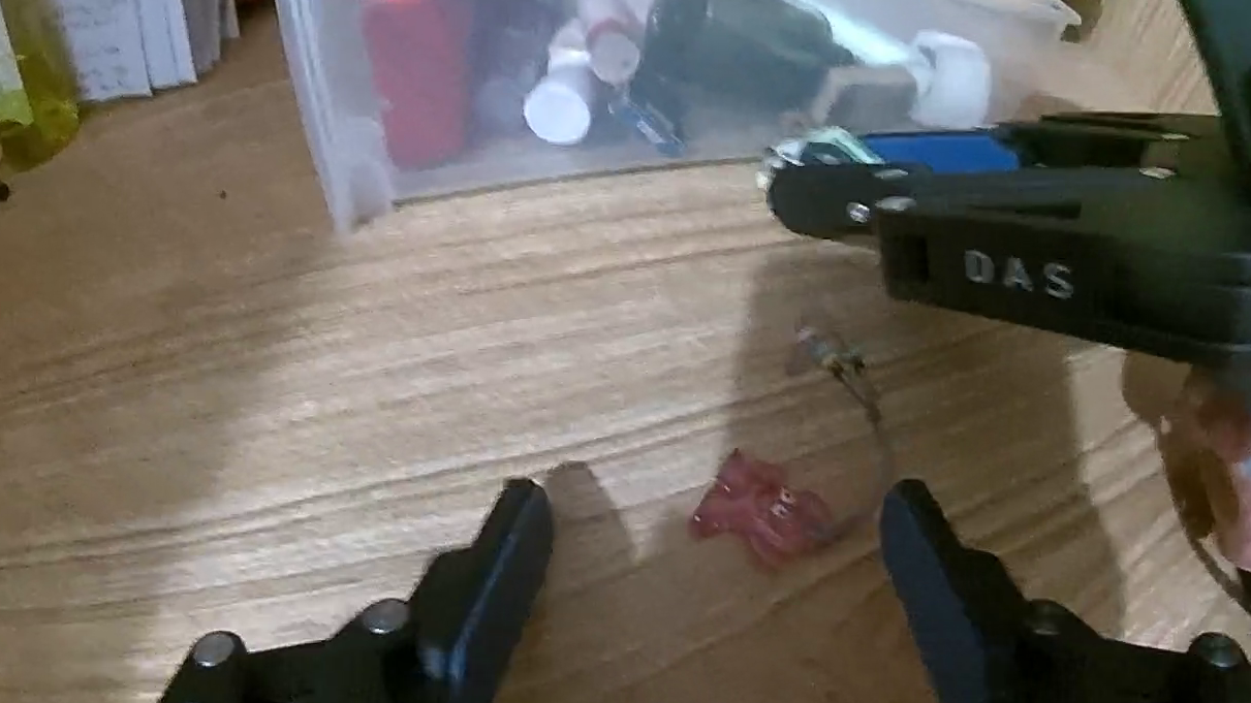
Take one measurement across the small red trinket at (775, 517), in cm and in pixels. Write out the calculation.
Physical span ≈ 2.9 cm
Opposite edges: (710, 488), (826, 541)
Span in the image = √((826 − 710)² + (541 − 488)²) = 128 px
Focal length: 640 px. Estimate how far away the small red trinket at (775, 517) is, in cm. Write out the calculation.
Distance from the camera = focal length × physical span / span in the image = 640 × 2.9 / 128 = 14.5 cm
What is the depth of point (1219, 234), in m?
0.070
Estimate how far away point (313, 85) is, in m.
0.121
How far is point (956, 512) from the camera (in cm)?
14.4
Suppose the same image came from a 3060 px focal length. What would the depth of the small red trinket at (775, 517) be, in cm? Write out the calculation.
Distance from the camera = focal length × physical span / span in the image = 3060 × 2.9 / 128 = 69.3 cm
